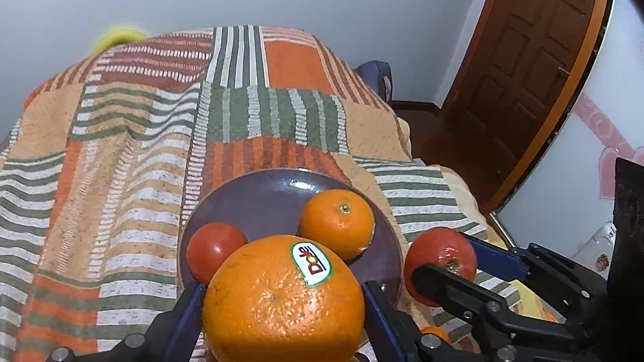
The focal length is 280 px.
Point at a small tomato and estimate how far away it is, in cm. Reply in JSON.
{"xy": [216, 251], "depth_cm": 20.4}
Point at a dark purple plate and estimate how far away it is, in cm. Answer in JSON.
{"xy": [265, 198], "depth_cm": 28.7}
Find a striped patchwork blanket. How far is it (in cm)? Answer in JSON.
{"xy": [103, 176], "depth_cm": 27.6}
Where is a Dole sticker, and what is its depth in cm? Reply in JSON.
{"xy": [312, 264], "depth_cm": 10.2}
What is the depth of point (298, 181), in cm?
30.0
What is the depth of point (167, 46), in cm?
42.7
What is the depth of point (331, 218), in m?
0.232
